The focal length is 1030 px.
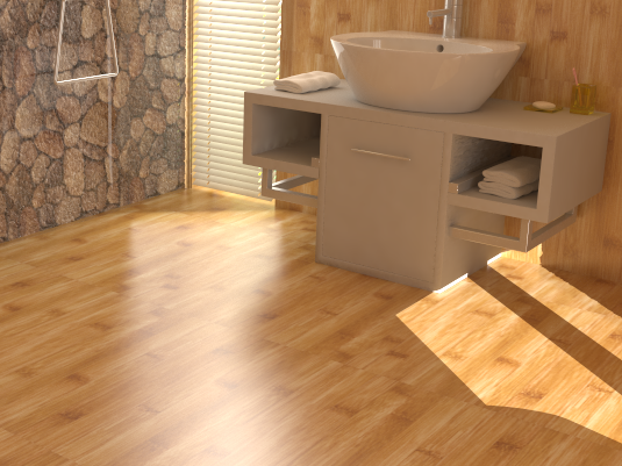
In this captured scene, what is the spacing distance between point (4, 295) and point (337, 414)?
4.08 ft

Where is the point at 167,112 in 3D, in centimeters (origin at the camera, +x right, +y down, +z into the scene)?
(-60, -51, 431)

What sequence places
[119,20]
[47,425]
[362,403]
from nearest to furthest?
[47,425] → [362,403] → [119,20]

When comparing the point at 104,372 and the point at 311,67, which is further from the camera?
the point at 311,67

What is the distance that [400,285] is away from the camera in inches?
137

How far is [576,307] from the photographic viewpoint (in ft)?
11.0

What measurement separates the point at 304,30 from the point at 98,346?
172 centimetres

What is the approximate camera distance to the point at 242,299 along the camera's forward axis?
3283 mm

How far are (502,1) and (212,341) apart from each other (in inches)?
62.3

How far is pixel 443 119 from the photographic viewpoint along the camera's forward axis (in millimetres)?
3282

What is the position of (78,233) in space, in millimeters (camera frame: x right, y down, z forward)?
(-883, 1, 3863)

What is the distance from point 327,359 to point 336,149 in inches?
35.2

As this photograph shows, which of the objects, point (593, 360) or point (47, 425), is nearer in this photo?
point (47, 425)

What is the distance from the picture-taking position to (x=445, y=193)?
3.32 metres

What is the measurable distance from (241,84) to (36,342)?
1.76 m

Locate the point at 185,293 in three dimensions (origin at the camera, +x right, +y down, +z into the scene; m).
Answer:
(-0.40, 0.19, 3.31)

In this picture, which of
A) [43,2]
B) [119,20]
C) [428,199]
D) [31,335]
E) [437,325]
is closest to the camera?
[31,335]

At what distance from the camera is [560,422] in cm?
260

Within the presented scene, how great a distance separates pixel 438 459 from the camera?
239 centimetres

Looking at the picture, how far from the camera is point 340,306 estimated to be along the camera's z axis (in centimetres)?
327

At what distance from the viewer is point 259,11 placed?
4.13 m

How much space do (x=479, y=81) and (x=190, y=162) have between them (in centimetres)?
161

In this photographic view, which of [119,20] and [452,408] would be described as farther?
[119,20]
